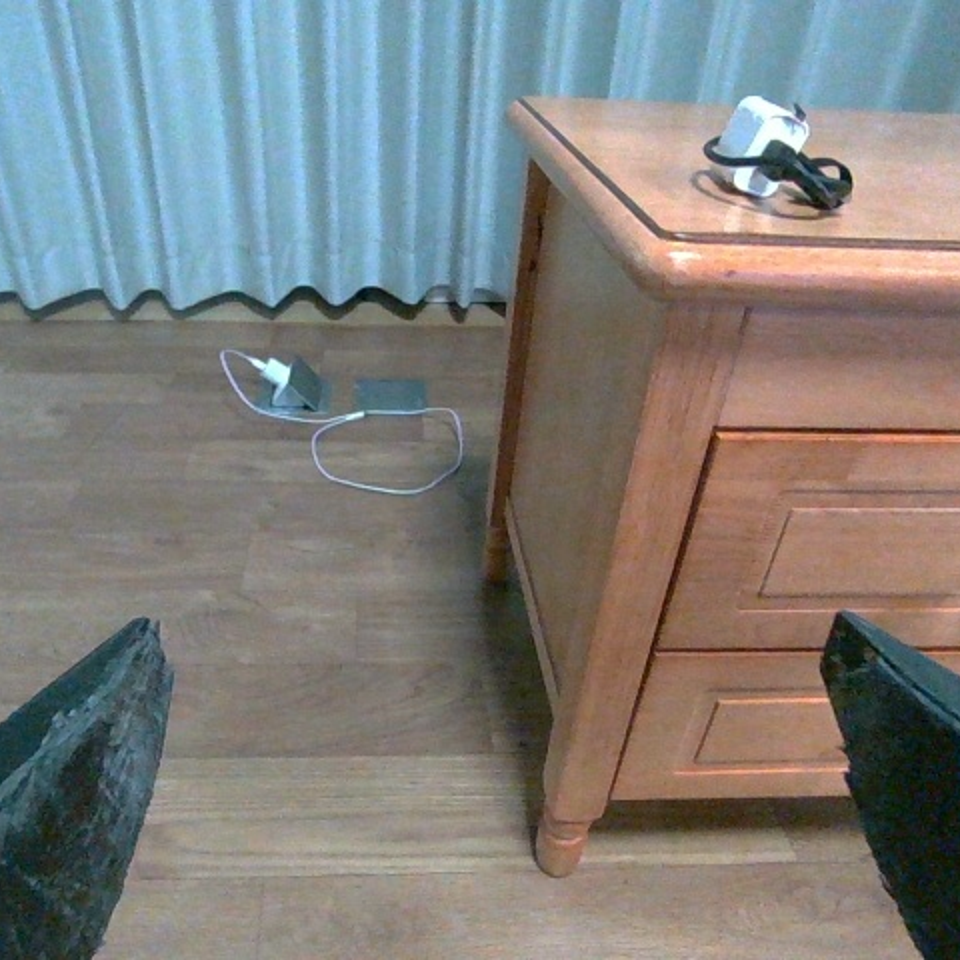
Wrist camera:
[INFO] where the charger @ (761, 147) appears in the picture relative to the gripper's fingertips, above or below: above
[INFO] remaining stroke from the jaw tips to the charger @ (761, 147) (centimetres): 33
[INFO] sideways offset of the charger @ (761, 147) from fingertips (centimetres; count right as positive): 16
